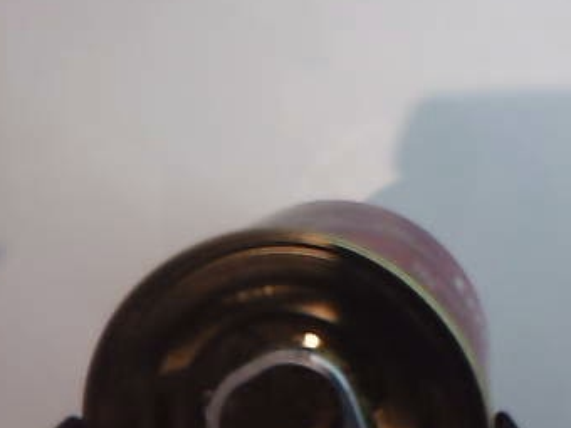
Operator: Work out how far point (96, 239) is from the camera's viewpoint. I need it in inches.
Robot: ~9.8 in.
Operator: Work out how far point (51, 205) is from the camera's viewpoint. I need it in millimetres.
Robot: ~255 mm.
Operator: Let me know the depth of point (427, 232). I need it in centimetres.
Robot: ~21.8 cm.
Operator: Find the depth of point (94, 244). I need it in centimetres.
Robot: ~24.9 cm.
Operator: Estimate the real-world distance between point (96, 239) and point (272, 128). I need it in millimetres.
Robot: ~66 mm.
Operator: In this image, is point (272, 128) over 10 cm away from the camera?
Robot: Yes.
